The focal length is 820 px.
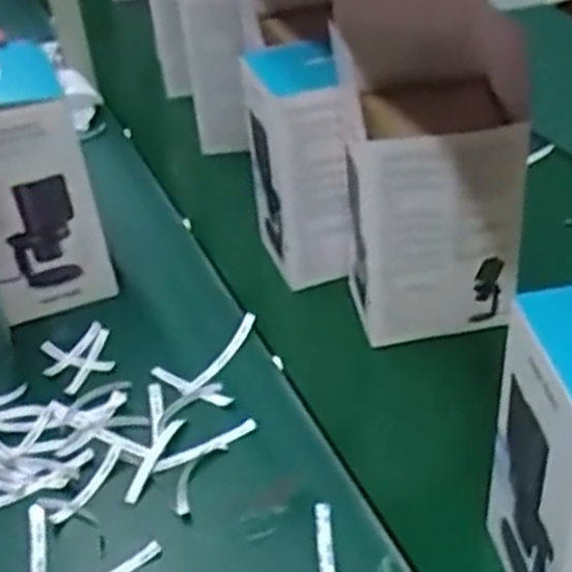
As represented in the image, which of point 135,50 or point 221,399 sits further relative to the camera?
point 135,50

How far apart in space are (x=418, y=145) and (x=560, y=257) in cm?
35.3

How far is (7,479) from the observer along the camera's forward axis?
720 mm

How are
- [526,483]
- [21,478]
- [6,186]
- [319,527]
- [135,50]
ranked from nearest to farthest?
[526,483] → [319,527] → [21,478] → [6,186] → [135,50]

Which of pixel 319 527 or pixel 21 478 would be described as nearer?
pixel 319 527

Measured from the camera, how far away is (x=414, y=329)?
79.2cm

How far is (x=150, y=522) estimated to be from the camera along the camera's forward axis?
2.210ft

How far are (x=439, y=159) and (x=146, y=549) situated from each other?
387 mm

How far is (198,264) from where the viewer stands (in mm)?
953

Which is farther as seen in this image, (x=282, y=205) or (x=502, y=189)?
(x=282, y=205)

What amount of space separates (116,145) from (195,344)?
434 mm

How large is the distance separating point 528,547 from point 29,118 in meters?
0.57

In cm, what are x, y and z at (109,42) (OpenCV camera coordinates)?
(-39.2, -54.3, 184.4)

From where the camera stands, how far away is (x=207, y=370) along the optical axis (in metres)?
0.80

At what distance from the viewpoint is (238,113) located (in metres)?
1.03

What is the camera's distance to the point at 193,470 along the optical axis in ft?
2.35

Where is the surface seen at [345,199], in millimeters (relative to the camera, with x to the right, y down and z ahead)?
(61, -88, 838)

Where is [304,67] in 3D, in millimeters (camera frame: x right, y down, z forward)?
(18, -215, 802)

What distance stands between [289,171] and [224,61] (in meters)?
0.24

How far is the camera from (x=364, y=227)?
755mm

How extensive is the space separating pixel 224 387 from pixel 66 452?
146 mm

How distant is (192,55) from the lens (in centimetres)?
105.7

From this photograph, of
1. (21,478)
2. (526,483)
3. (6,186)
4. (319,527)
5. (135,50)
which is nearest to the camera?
(526,483)
